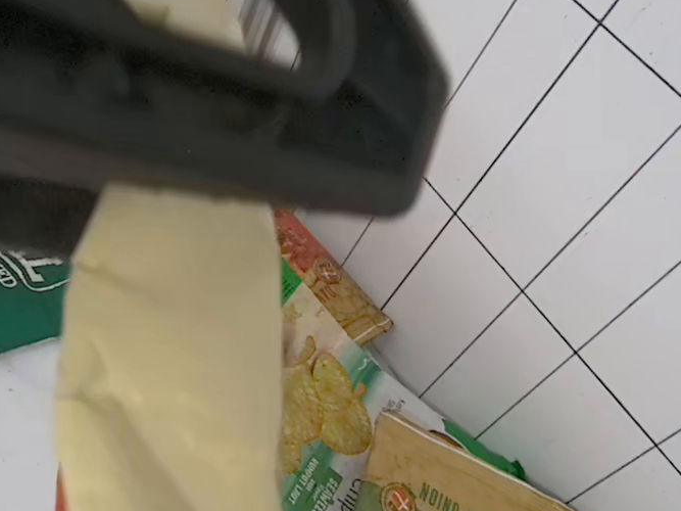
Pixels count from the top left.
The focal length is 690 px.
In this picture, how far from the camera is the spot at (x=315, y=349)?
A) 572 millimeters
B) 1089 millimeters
A)
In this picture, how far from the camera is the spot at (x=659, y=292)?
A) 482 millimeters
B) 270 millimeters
A)
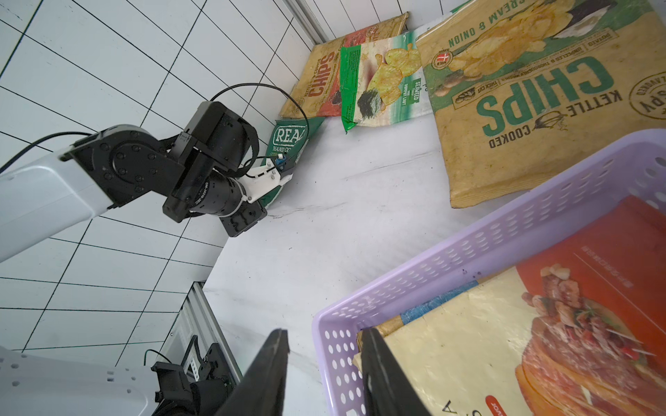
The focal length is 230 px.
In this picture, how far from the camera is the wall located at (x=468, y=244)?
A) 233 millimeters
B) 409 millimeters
A)
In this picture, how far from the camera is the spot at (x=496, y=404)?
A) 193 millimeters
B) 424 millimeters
A)
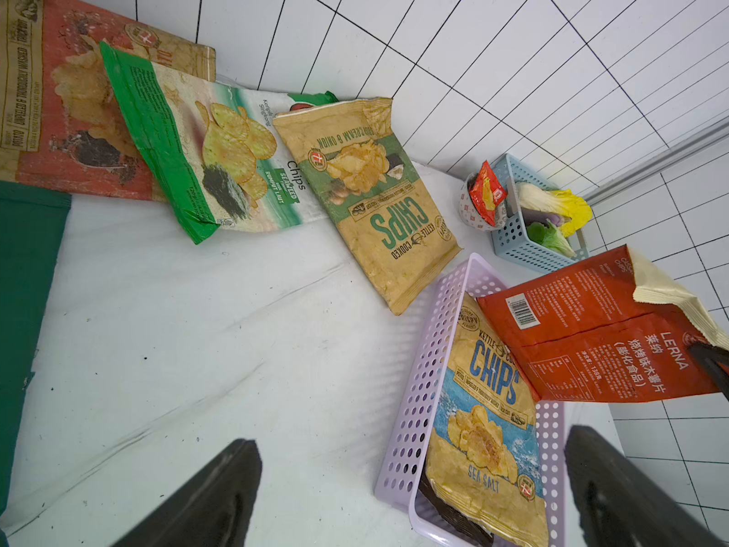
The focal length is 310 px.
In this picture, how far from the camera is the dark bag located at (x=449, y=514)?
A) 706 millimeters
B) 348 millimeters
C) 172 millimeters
B)
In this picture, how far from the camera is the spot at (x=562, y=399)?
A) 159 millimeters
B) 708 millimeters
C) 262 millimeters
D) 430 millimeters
D)
